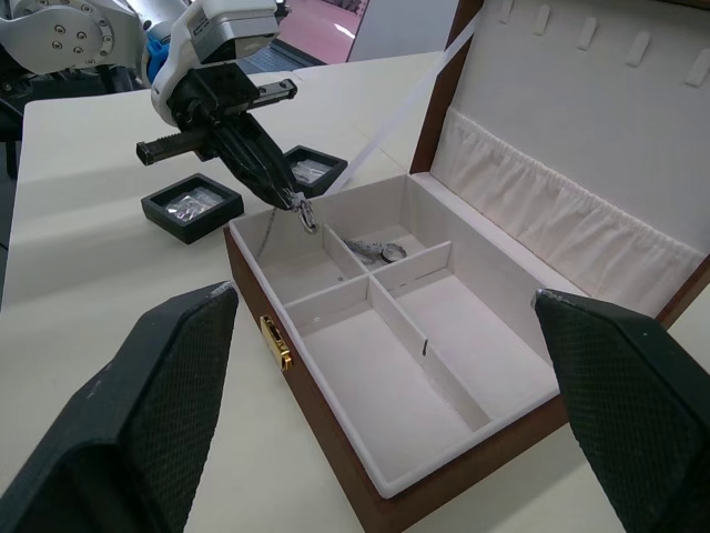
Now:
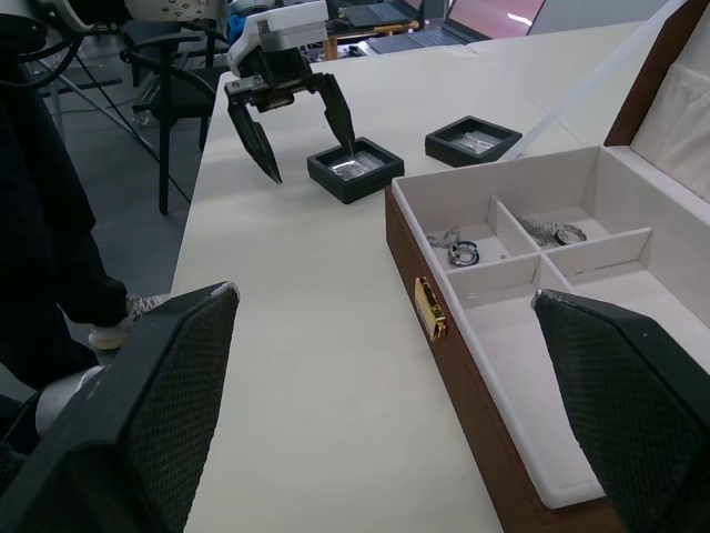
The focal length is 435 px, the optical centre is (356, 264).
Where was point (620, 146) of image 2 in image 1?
[422, 172]
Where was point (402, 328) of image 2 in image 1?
[256, 362]
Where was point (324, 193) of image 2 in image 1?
[163, 234]
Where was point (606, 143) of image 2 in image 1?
[411, 171]
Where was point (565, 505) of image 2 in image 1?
[395, 494]
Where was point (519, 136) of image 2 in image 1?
[345, 163]
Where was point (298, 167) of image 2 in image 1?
[133, 209]
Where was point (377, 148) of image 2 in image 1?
[214, 184]
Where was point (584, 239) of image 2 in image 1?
[404, 255]
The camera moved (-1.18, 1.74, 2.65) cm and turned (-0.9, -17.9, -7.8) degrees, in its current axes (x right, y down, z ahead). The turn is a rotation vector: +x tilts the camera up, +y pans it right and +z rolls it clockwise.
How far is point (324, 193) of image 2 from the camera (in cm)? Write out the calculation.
Match in image 1: (163, 234)
Lens distortion: small
Corrected for the turn = (163, 234) rotated by (0.9, 17.9, 7.8) degrees = (315, 215)
Shift in y = 215 - 193 = 22 px
Pixels from centre = 215 - 264 = -49 px
Depth = (focal length * move down - pixels from centre * move ahead) / shift = (435 * 1.74 - (-49) * 2.65) / 22 = (756.9 - (-129.85)) / 22 = 886.75 / 22 = 40.3 cm
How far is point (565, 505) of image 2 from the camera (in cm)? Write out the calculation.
Match in image 1: (395, 494)
Lens distortion: small
Corrected for the turn = (395, 494) rotated by (0.9, 17.9, 7.8) degrees = (505, 514)
Shift in x = 505 - 565 = -60 px
Pixels from centre = 505 - 356 = 149 px
Depth = (focal length * move right - pixels from centre * move ahead) / shift = (435 * (-1.18) - 149 * 2.65) / (-60) = (-513.3 - 394.85) / (-60) = -908.15 / (-60) = 15.1 cm
